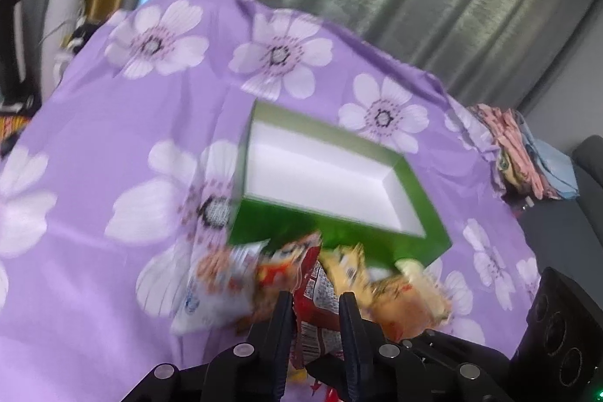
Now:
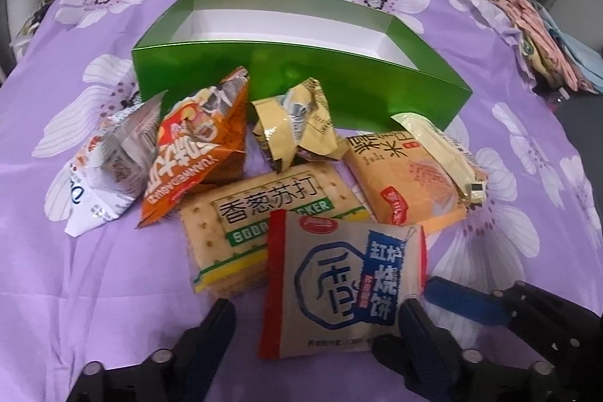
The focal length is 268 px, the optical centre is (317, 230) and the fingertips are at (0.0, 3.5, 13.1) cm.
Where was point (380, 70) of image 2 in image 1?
[394, 235]
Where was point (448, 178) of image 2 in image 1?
[426, 310]
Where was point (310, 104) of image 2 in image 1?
[357, 266]
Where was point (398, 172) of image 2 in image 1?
[398, 310]
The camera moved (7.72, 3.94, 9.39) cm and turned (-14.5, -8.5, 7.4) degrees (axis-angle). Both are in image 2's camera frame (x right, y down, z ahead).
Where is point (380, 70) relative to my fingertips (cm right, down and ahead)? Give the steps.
Same point in image 1: (394, 235)
Lens distortion: too large to triangulate
Depth: about 16.3 cm
Right of the camera: about 4.5 cm
Down from the camera: about -11.4 cm
From the fingertips = (right, down, depth) - fingertips = (4.5, -11.4, 16.3) - (0.0, 3.5, 13.1) = (4.5, -14.9, 3.2) cm
Is that point where the fingertips would close? no
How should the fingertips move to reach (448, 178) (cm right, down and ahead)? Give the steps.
Same point in image 1: (426, 310)
Lens distortion: too large to triangulate
Depth: about 17.4 cm
Right of the camera: about 9.4 cm
Down from the camera: about -3.8 cm
From the fingertips = (right, down, depth) - fingertips = (9.4, -3.8, 17.4) - (0.0, 3.5, 13.1) = (9.4, -7.3, 4.3) cm
Is that point where the fingertips would close? no
